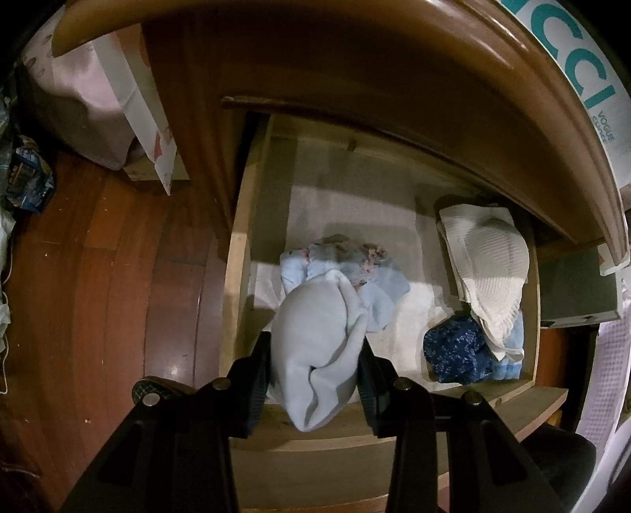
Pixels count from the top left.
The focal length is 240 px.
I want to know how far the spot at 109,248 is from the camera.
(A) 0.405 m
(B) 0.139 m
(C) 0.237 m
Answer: A
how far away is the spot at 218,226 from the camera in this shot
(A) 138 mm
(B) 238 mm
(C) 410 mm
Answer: B
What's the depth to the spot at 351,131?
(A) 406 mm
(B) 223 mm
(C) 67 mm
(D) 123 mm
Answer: B
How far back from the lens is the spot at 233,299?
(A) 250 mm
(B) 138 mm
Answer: B
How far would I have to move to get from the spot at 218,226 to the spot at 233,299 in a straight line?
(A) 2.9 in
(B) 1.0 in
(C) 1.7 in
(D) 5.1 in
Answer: D
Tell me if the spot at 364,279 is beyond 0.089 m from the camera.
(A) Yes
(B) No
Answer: A
